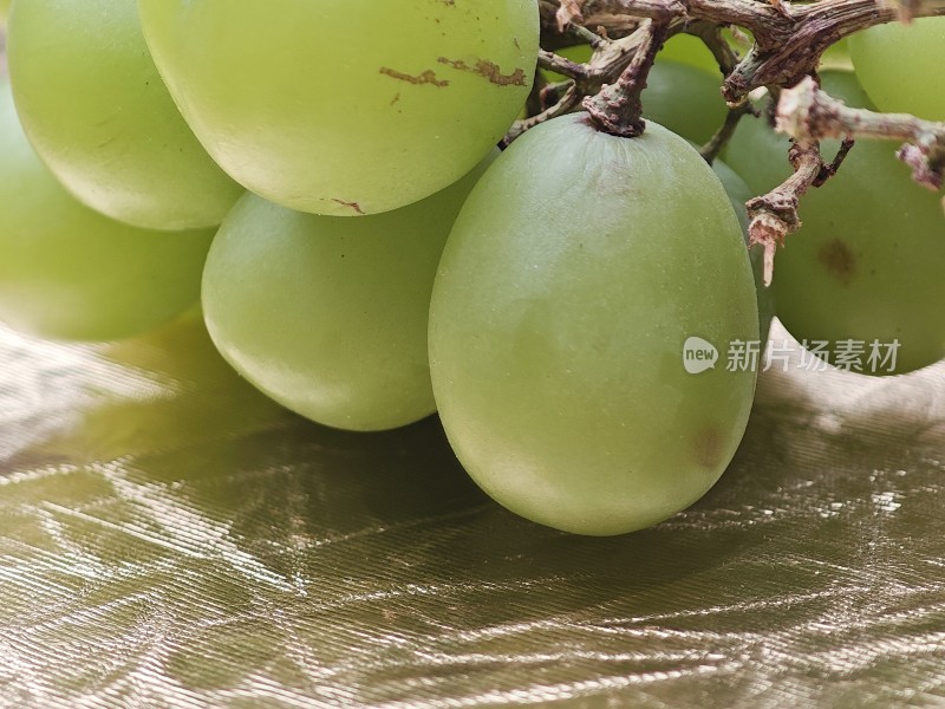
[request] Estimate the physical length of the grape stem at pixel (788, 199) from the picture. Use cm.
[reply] 1.0 centimeters
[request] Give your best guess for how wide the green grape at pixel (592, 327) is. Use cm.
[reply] 2.0 centimeters
